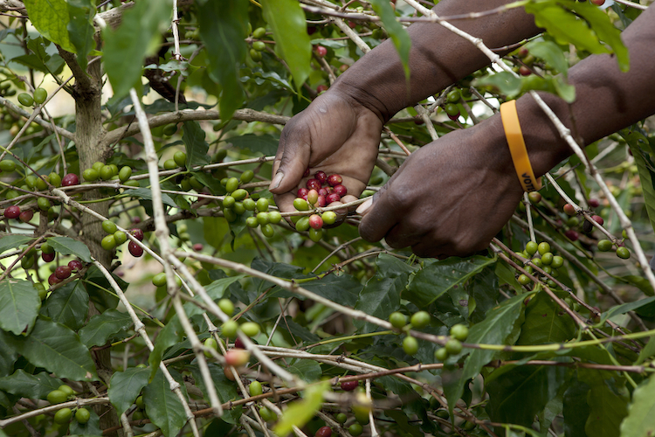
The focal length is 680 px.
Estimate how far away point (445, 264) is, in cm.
54.8
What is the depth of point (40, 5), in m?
0.477
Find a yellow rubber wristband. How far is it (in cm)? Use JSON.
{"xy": [518, 147], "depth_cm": 50.4}
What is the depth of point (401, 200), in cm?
52.3
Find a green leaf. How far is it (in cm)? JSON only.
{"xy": [487, 336], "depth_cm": 46.8}
